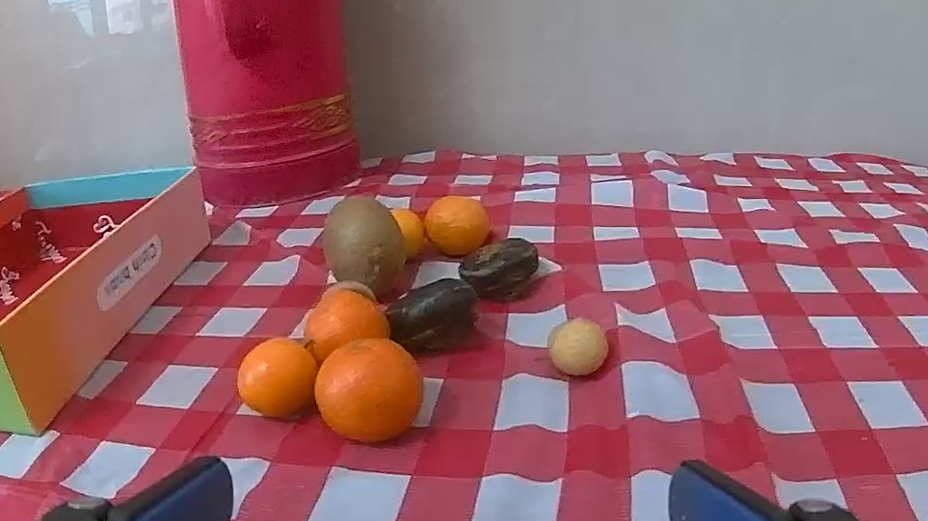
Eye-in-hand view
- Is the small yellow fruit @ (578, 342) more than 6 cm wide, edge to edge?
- no
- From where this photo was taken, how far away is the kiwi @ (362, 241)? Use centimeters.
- The kiwi @ (362, 241) sits about 35.1 cm away.
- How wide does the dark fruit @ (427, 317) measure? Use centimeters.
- Probably around 4.0 cm.
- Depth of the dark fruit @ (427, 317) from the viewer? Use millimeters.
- 301 mm.
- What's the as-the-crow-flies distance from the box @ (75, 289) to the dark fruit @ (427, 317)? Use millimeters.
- My estimate is 179 mm.
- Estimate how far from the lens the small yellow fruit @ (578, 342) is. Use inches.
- The camera is 11.1 in from the small yellow fruit @ (578, 342).
